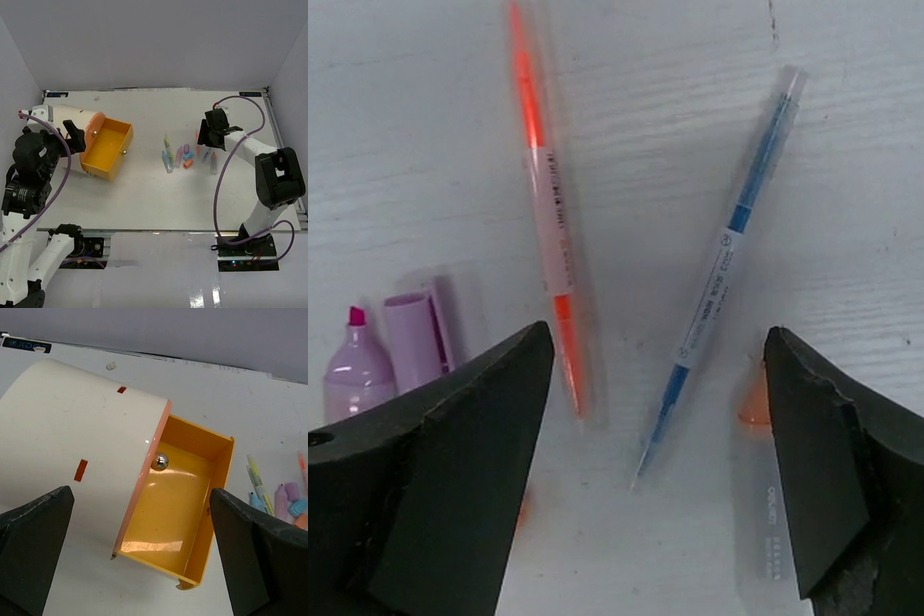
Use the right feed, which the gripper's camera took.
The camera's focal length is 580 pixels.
Operator: How far would the fingers have to move in a straight line to touch the blue pen seen at (725, 271)? Use centimetres.
Robot: 5.2 centimetres.
